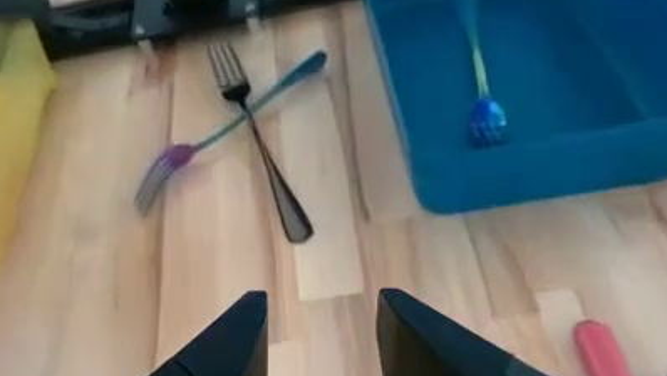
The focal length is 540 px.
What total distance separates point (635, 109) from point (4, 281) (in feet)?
1.540

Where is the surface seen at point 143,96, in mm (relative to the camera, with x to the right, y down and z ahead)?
(-172, -82, 480)

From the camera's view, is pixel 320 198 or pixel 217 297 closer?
pixel 217 297

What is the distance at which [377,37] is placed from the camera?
0.390 metres

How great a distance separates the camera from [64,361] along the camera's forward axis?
1.071ft

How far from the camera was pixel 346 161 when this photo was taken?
408mm

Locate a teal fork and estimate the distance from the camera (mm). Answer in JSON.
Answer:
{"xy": [480, 81], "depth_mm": 430}

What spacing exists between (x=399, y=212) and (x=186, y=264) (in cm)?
15.0

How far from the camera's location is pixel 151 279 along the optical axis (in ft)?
1.178

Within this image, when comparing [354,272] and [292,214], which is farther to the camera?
[292,214]

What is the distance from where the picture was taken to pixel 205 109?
45.9 cm

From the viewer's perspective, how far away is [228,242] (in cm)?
37.2

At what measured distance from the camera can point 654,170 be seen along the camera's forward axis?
357 mm

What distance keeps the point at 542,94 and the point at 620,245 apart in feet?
0.444

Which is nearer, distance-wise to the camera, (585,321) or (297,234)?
(585,321)

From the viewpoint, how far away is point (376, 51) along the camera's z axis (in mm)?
442

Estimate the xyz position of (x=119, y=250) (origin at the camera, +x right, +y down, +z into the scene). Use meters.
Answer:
(-0.155, 0.045, 0.377)

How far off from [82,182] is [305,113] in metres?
0.189
